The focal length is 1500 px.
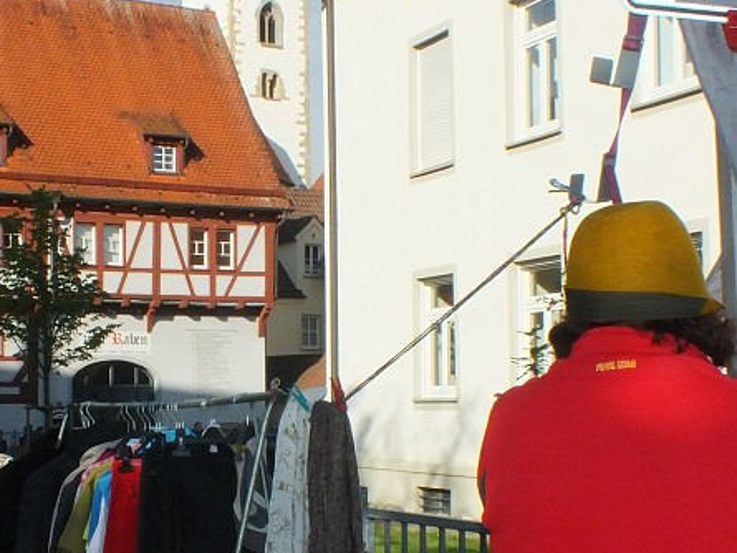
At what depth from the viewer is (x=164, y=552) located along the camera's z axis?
4686 millimetres

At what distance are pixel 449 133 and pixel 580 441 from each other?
17.0 metres

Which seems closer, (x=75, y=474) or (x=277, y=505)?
(x=277, y=505)

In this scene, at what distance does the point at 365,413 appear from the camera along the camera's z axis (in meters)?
20.4

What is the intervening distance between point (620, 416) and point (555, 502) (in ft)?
0.57

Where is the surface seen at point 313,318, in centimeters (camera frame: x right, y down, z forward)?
(-203, 156, 5533)

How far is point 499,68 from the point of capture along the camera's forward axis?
59.1 feet

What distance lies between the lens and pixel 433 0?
19.6 metres

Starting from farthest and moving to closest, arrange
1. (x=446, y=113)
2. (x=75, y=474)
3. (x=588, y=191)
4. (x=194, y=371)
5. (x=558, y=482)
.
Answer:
(x=194, y=371) → (x=446, y=113) → (x=588, y=191) → (x=75, y=474) → (x=558, y=482)

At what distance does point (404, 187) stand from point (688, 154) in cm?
552

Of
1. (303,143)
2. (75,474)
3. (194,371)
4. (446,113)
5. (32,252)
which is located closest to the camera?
(75,474)

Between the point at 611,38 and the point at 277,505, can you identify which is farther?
the point at 611,38

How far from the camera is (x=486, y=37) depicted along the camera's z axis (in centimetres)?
1834

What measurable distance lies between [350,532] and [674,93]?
11763 mm

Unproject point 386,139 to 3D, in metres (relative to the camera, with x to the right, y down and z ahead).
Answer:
(0.22, -1.83, 20.47)

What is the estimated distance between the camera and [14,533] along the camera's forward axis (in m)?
6.01

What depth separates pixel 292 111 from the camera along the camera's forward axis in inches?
2585

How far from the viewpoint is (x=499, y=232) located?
18.0 m

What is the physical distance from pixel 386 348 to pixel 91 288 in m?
10.6

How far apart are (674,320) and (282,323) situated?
52023 mm

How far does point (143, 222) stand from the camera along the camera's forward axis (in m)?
42.2

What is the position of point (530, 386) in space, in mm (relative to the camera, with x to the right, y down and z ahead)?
(272, 188, 2575)

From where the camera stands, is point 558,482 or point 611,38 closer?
point 558,482
